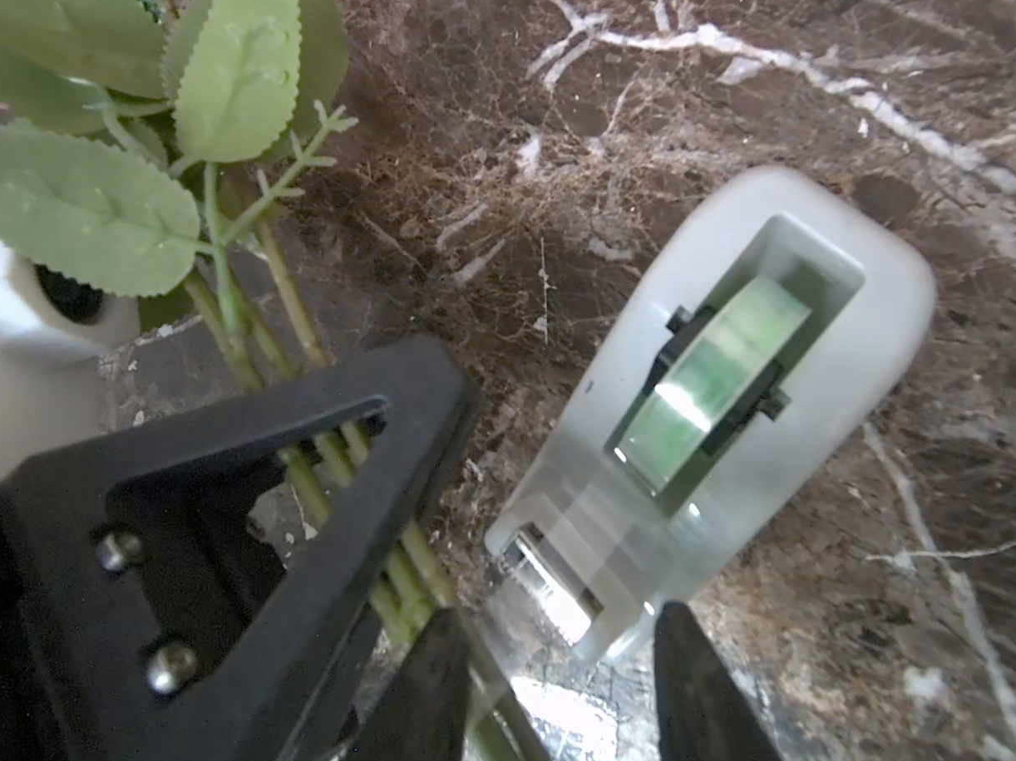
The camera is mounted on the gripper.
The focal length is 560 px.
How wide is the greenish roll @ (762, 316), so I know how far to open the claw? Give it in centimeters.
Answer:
Around 1.3 centimeters across.
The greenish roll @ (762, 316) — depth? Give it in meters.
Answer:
It's 0.107 meters away.
